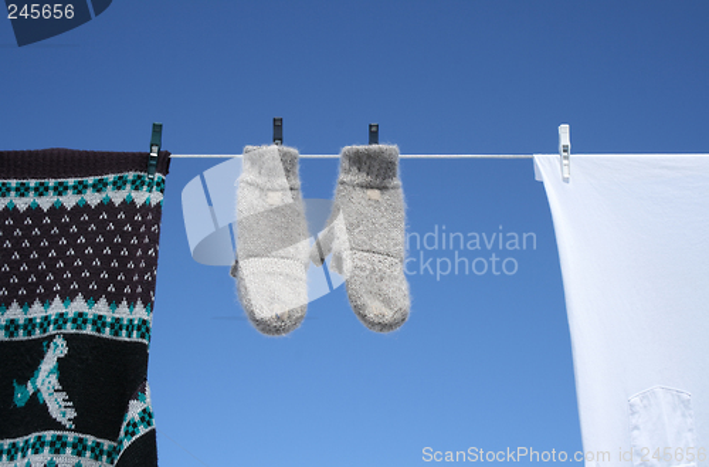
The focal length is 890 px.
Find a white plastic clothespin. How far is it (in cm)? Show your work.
Pixel: (565, 151)
Edges: (565, 124), (566, 180)
Size in pixels = √((566 - 565)² + (180 - 124)²) = 56 px
Actual size ≈ 7.5 cm
Distance = focal length · actual size / size in pixels = 890 · 7.5 / 56 = 119.2 cm
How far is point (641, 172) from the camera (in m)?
1.178
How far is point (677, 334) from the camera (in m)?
1.137
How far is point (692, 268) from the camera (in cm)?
115.7
